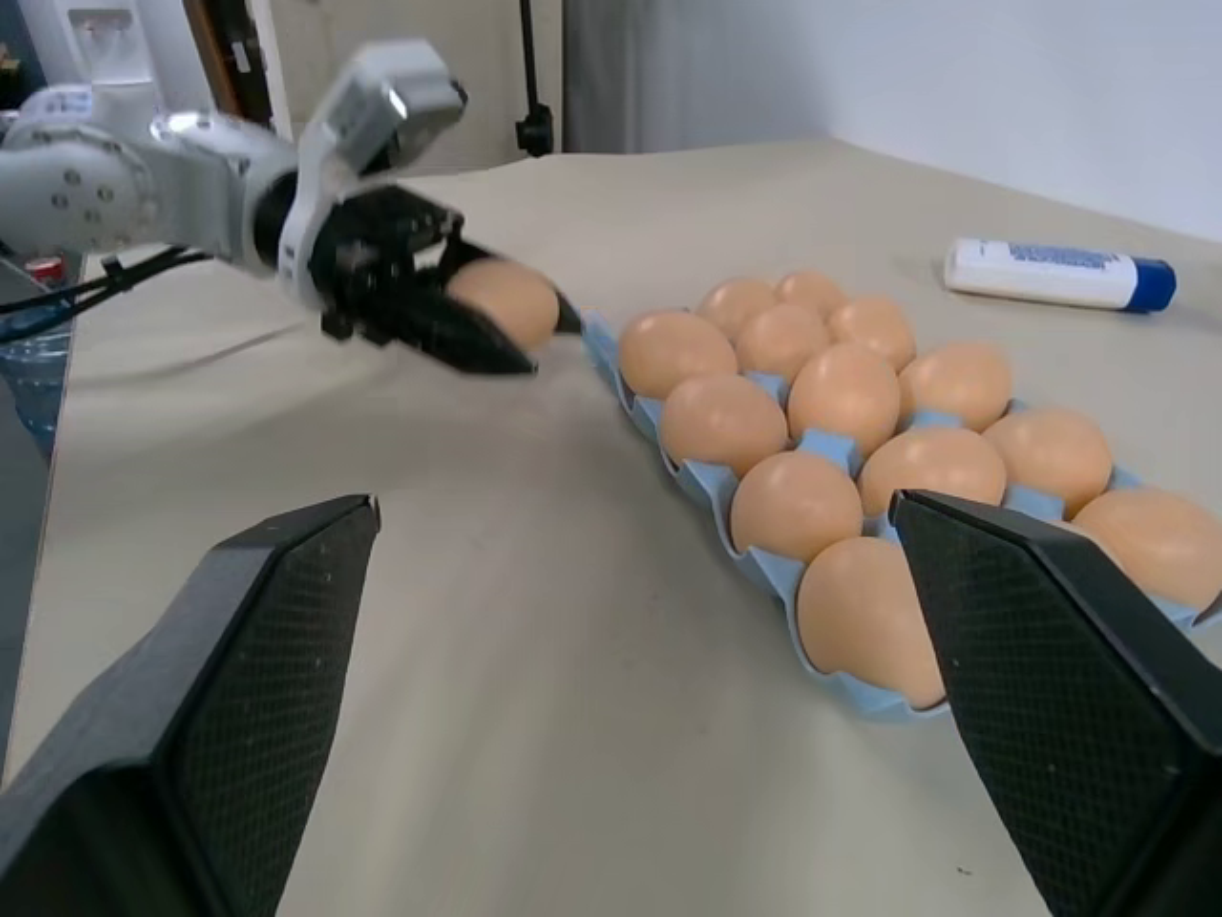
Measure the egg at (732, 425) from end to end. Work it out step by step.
Actual size: about 4.6 cm
Edges: (662, 408), (785, 438)
Size in the image = sqrt((785 - 662)^2 + (438 - 408)^2) = 127 px
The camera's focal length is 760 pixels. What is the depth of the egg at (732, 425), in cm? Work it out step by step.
Distance from the camera = focal length * actual size / size in the image = 760 * 4.6 / 127 = 27.5 cm
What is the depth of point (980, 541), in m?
0.082
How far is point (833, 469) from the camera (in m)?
0.243
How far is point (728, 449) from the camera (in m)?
0.270
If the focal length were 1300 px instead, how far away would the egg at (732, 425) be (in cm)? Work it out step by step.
Distance from the camera = focal length * actual size / size in the image = 1300 * 4.6 / 127 = 47.1 cm
